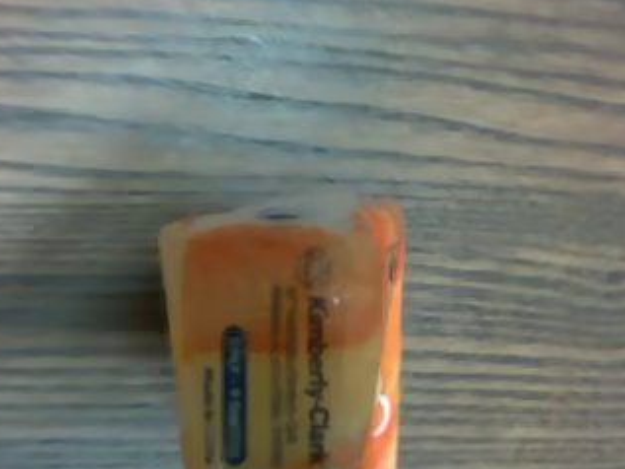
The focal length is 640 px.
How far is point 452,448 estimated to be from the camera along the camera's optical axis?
0.151 m

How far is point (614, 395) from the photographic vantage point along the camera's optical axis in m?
0.159

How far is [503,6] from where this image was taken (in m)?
0.150

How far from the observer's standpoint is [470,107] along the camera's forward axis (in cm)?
14.9

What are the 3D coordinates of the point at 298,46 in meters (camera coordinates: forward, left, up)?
(0.141, 0.003, 0.041)

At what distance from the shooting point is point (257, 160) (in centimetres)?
14.0

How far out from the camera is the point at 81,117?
132mm

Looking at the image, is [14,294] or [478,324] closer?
[14,294]

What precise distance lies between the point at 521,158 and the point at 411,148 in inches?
1.06

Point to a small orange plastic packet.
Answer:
(284,365)

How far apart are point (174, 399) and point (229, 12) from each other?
0.084m

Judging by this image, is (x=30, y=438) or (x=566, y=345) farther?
(x=566, y=345)

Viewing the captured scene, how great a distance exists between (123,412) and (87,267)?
33 mm

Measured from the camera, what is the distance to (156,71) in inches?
5.31

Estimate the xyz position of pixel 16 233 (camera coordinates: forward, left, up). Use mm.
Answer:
(130, 61, 0)

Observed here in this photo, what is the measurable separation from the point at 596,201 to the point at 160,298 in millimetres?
105

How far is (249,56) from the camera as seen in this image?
5.46 inches
